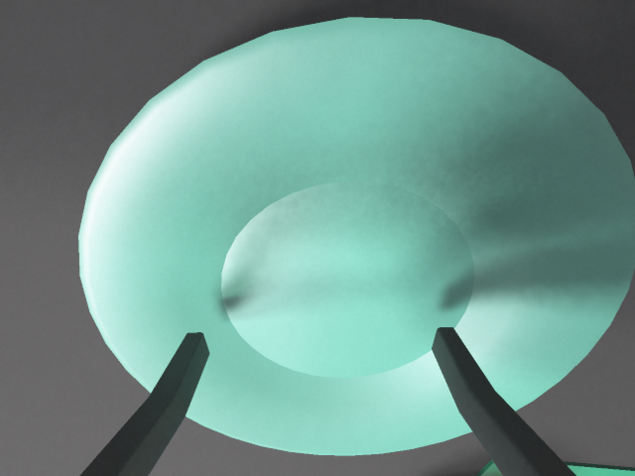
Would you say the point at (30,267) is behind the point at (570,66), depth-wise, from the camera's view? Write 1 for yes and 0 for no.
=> 1
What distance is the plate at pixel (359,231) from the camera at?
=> Around 10.0 centimetres.
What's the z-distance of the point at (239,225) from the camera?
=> I'd estimate 9.8 centimetres.
